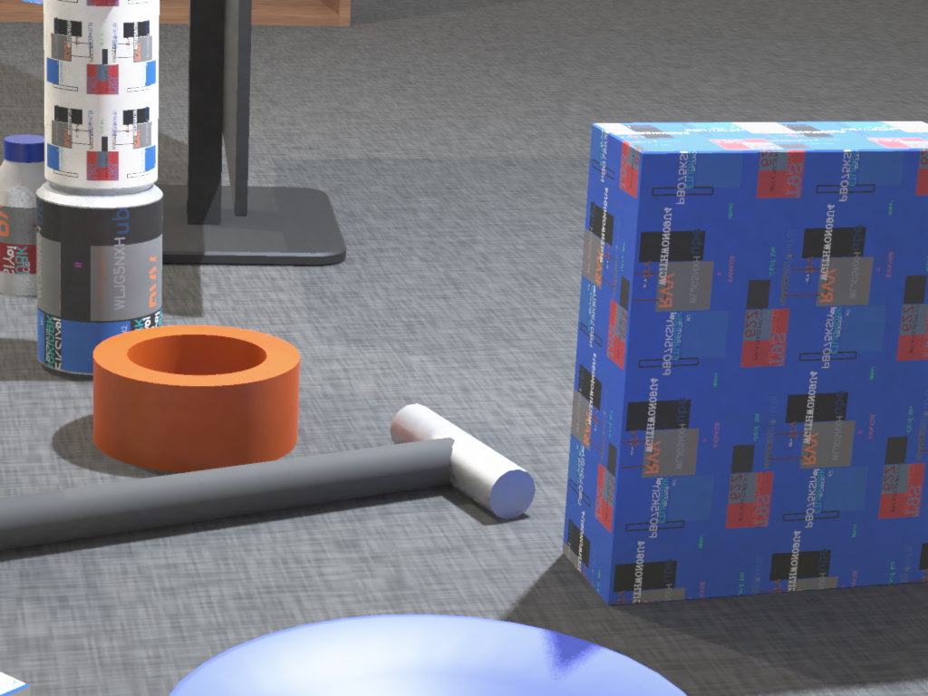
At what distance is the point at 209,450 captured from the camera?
1109 millimetres

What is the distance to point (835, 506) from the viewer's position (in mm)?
990

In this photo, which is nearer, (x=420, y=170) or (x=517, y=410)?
(x=517, y=410)

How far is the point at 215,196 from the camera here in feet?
5.204

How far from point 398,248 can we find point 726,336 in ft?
2.198

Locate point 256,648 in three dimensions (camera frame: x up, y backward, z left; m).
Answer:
(-0.122, -0.858, 0.084)

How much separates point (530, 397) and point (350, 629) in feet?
1.312

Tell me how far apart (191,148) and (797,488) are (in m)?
0.724

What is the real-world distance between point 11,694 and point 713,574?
1.122ft

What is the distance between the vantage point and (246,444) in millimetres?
1117

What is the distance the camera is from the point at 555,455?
1166mm

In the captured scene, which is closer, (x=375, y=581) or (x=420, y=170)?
(x=375, y=581)

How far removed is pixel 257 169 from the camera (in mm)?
1834

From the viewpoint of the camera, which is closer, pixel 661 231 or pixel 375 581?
pixel 661 231

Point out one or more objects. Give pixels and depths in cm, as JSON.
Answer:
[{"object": "hammer", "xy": [276, 486], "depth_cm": 104.9}, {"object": "can", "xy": [95, 272], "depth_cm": 123.0}]

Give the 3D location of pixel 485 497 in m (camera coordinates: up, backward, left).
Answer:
(-0.075, -1.065, -0.011)

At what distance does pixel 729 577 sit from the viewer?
0.985 metres

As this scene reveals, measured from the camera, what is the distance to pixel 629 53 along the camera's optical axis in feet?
8.476
